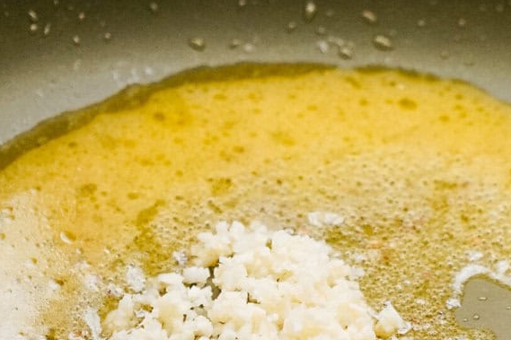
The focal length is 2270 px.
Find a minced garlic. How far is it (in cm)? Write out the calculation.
Position in the image: (255, 326)
Opposite edges: (103, 323), (404, 326)
Span in the image = √((404 - 103)² + (326 - 323)²) = 301 px
Actual span ≈ 6.2 cm
Depth = focal length × actual span / span in the image = 2270 × 6.2 / 301 = 46.8 cm
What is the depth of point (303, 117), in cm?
52.0
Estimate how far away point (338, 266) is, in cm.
48.6
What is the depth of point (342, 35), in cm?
53.4
